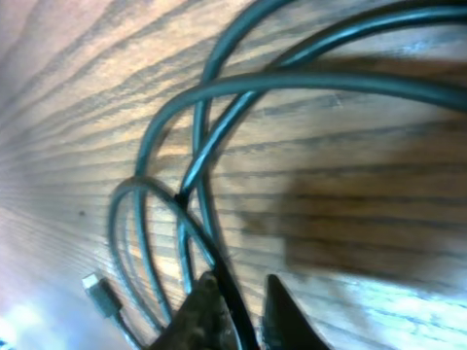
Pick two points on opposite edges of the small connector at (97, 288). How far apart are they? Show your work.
Physical size ≈ 3.1 cm
Edges: (89, 274), (114, 315)
Size in the image = √((114 − 89)² + (315 − 274)²) = 48 px
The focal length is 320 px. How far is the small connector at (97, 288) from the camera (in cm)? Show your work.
Distance = focal length × physical size / size in the image = 320 × 3.1 / 48 = 20.7 cm
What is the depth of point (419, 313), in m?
0.083
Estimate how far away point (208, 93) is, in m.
0.086
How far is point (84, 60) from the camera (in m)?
0.116
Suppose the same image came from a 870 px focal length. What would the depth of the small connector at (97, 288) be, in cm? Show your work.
Distance = focal length × physical size / size in the image = 870 × 3.1 / 48 = 56.2 cm
